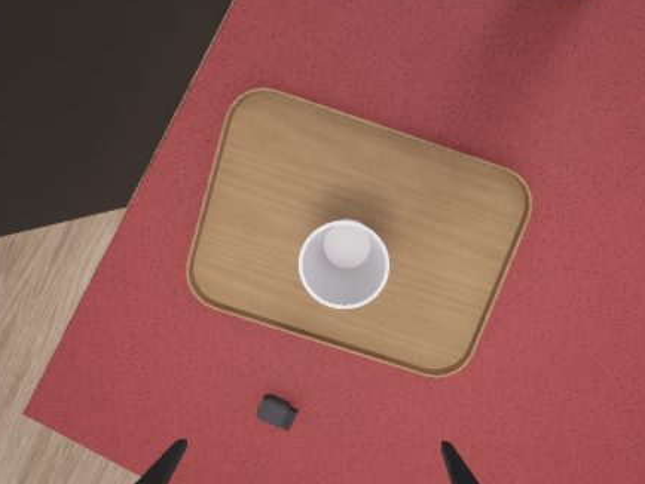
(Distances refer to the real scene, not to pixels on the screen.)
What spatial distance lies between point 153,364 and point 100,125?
611mm

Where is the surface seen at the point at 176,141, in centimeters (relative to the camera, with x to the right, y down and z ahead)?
(-14.3, -10.0, 46.2)

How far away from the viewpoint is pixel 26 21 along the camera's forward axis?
631mm

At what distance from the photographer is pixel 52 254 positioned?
1.324m

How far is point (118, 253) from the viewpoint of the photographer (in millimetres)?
491

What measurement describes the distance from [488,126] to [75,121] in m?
0.743

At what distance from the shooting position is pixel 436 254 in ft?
1.501

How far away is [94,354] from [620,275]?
570mm

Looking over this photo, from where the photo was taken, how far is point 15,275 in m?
1.346

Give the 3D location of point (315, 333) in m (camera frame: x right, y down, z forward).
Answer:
(-0.005, 0.098, 0.486)

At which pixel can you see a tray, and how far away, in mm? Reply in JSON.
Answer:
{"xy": [376, 183], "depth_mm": 449}

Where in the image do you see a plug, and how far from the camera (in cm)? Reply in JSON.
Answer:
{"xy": [277, 411], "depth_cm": 49.1}

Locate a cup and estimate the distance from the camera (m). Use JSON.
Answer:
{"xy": [344, 265], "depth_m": 0.464}

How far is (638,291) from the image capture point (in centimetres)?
44.9

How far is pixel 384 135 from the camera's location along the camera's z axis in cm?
43.9

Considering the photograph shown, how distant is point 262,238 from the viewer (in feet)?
1.544
